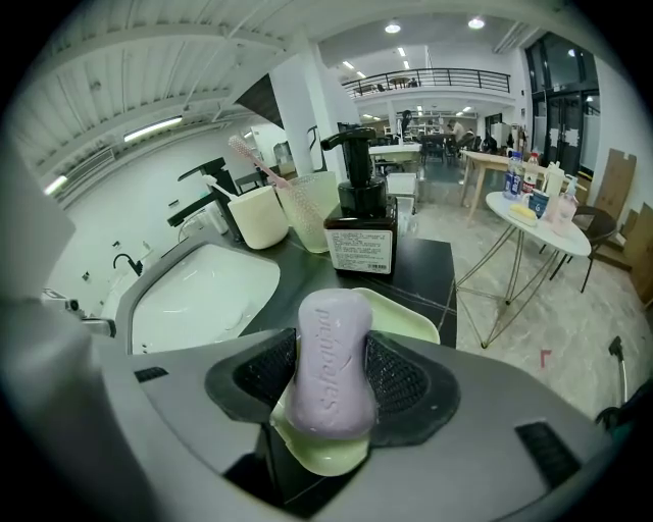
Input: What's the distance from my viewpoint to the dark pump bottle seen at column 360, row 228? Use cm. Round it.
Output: About 13 cm
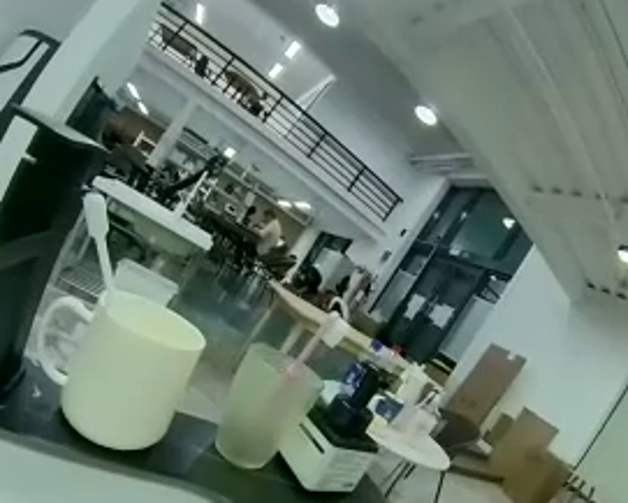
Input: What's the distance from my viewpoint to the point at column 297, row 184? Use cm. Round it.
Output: About 795 cm
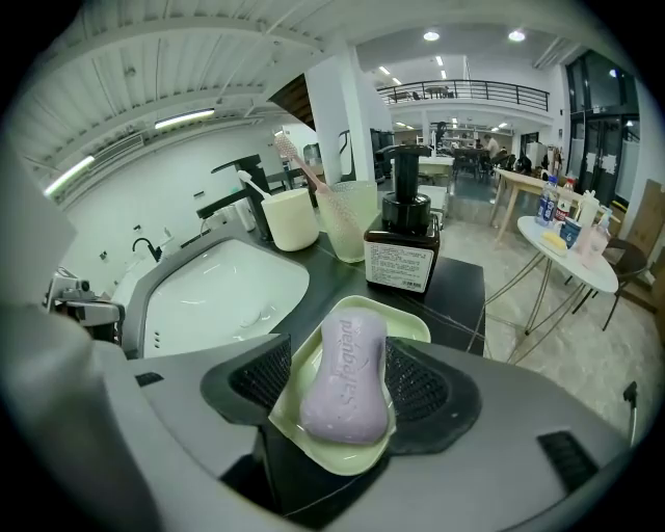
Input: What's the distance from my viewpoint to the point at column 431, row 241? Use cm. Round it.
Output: About 12 cm
